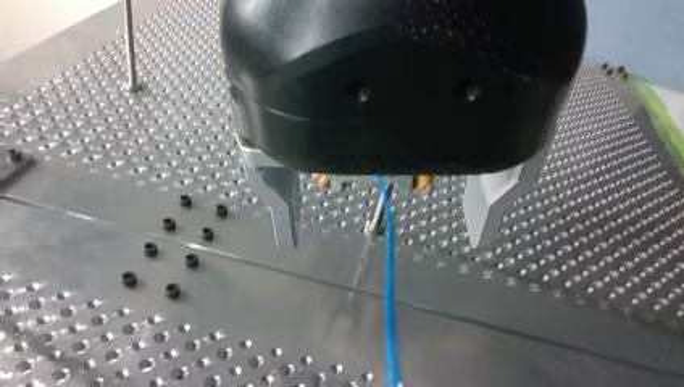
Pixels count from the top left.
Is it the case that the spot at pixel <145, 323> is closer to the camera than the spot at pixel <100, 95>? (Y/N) Y
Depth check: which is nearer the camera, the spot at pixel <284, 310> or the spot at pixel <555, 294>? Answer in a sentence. In this photo, of the spot at pixel <284, 310> and the spot at pixel <555, 294>, the one closer to the camera is the spot at pixel <284, 310>.
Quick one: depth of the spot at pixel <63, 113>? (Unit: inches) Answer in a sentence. The camera is separated from the spot at pixel <63, 113> by 18.4 inches.
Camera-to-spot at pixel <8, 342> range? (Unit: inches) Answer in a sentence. The distance between the lens and the spot at pixel <8, 342> is 11.2 inches.
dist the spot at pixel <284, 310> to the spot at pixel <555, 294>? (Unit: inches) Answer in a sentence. The direct distance between the spot at pixel <284, 310> and the spot at pixel <555, 294> works out to 9.0 inches.
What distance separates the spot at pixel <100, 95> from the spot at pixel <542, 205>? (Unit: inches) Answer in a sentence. Measured point to point, the spot at pixel <100, 95> and the spot at pixel <542, 205> are 18.4 inches apart.
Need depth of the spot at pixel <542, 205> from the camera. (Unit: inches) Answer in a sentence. Judging by eye, the spot at pixel <542, 205> is 20.1 inches from the camera.
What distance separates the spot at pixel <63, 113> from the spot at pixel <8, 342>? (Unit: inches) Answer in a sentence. The 3D distance between the spot at pixel <63, 113> and the spot at pixel <8, 342> comes to 10.1 inches.
